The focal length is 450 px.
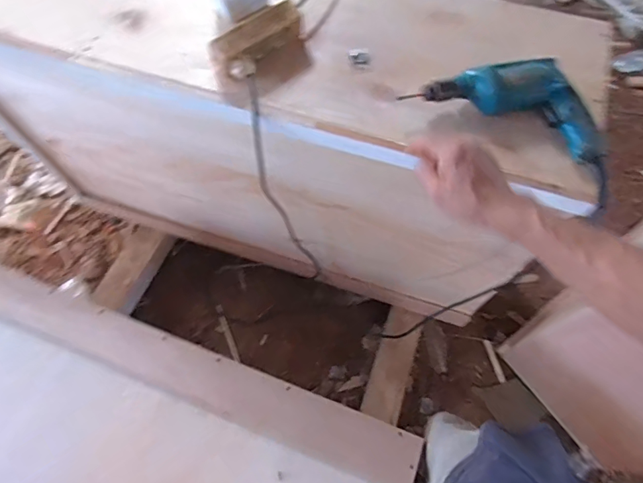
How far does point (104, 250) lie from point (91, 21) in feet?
2.795

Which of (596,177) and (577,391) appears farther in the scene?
(577,391)

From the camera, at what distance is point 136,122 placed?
0.887m

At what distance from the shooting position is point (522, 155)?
63.7cm

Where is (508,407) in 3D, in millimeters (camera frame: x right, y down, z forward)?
(514, 449, 1260)

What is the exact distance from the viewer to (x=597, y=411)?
1041mm

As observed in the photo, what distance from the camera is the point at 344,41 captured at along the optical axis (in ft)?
2.418

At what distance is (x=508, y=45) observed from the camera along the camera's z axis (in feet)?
2.415

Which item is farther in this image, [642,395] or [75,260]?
[75,260]

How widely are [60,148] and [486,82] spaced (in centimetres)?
101.6

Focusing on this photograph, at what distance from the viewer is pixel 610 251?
1.323 feet

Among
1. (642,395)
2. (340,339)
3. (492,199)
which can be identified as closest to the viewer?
(492,199)

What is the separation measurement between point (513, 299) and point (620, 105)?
0.834m

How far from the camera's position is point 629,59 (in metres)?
1.738

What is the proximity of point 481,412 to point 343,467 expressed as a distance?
22.76 inches

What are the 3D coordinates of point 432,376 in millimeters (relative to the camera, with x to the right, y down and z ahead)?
(314, 376, 1299)

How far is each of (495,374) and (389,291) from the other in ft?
1.272

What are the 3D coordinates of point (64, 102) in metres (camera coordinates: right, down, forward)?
(-0.517, -0.283, 0.907)

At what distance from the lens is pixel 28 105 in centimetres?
98.3

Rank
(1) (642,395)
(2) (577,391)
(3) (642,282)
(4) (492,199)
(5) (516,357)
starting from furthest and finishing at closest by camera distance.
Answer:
(5) (516,357) > (2) (577,391) > (1) (642,395) > (4) (492,199) > (3) (642,282)

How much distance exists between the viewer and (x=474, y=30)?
0.752 m

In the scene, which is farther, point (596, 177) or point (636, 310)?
point (596, 177)

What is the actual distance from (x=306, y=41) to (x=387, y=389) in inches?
36.08
